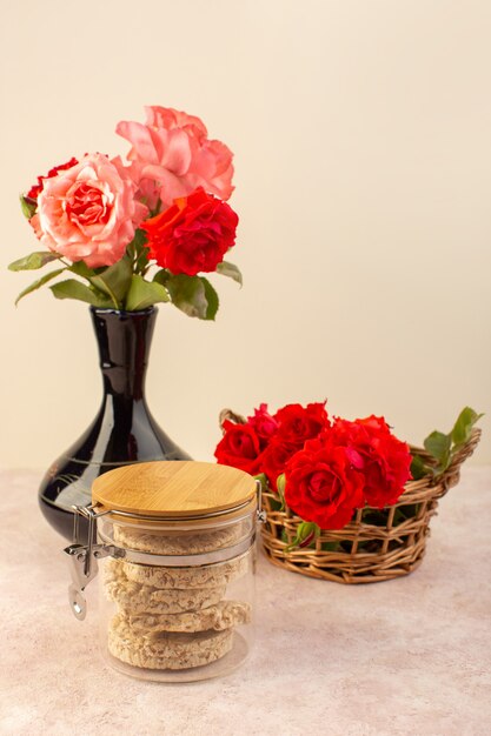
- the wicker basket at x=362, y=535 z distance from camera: 113.0 cm
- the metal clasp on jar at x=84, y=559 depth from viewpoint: 99.4 cm
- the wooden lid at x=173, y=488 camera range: 99.9 cm
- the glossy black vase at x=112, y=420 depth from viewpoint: 116.9 cm
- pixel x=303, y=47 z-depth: 151.8 cm
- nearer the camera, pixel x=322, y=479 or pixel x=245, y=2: pixel x=322, y=479
